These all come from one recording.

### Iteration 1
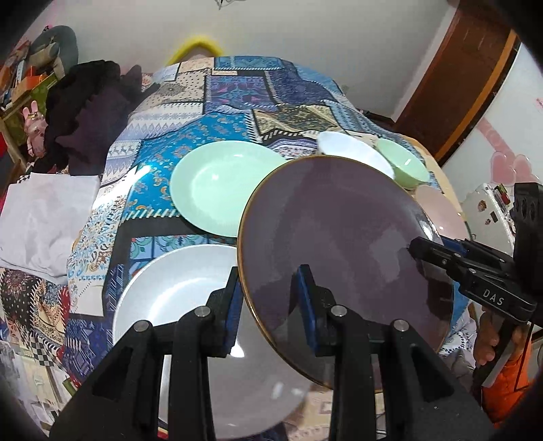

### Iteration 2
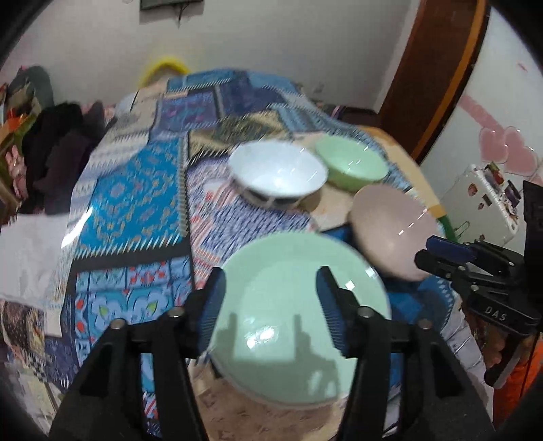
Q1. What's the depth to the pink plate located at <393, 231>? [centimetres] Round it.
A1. Roughly 28 centimetres.

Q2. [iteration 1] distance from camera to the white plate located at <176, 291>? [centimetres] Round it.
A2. Roughly 18 centimetres.

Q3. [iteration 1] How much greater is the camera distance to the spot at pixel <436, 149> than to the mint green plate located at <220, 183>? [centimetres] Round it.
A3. Roughly 114 centimetres.

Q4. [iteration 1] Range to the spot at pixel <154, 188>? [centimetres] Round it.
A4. Roughly 25 centimetres.

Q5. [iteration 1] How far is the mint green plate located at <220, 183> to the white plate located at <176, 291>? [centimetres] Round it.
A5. Roughly 16 centimetres.

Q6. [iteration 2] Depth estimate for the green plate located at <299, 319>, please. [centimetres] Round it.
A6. Roughly 20 centimetres.

